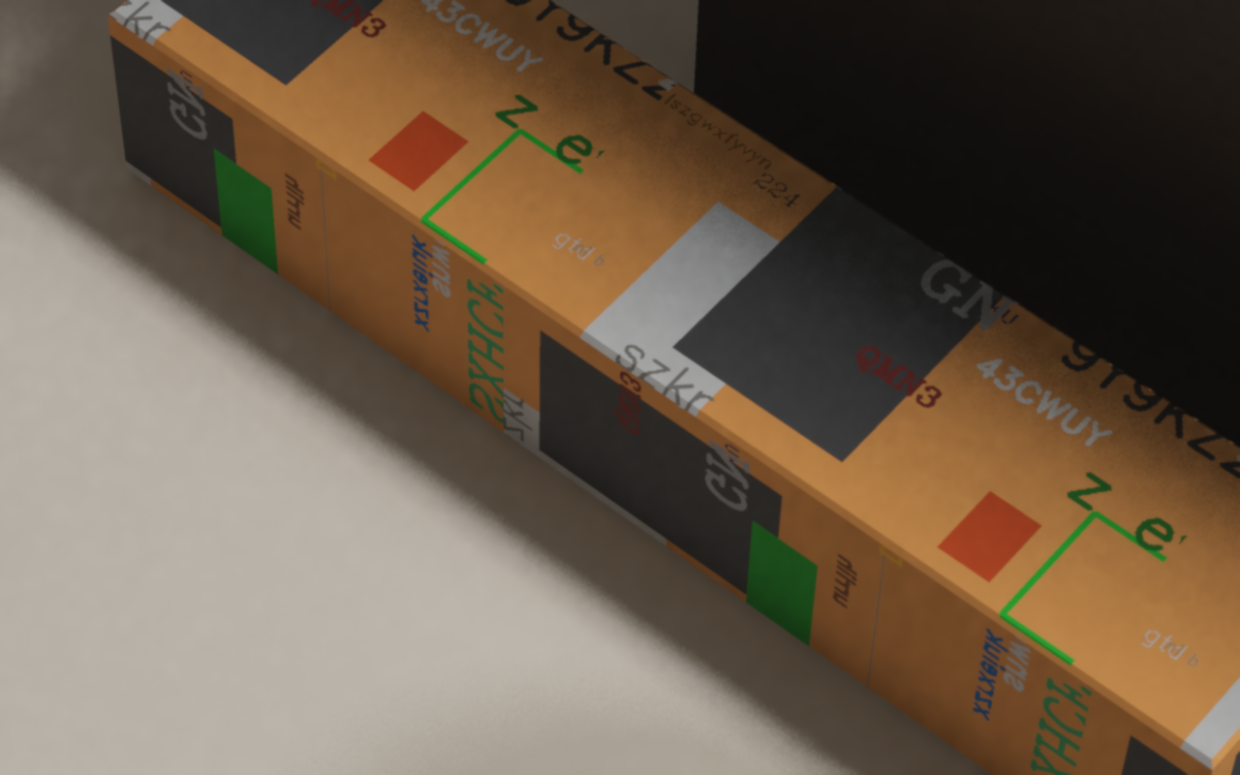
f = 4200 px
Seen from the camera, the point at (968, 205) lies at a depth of 597 mm.
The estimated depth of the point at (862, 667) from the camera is 570 mm.
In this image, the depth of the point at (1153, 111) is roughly 556 mm.
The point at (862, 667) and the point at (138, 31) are 136 mm apart.
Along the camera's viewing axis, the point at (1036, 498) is 548 mm out.
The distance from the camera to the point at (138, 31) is 592 mm.
